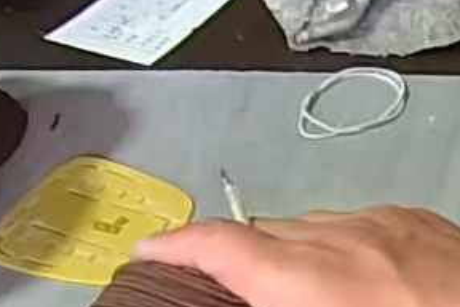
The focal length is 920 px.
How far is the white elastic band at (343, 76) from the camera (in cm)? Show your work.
Endpoints: (299, 108), (408, 94)
Actual size: about 6.0 cm
Size in pixels = sqrt((408 - 299)^2 + (108 - 94)^2) = 110 px
Distance from the camera = focal length * actual size / size in pixels = 920 * 6.0 / 110 = 50.2 cm
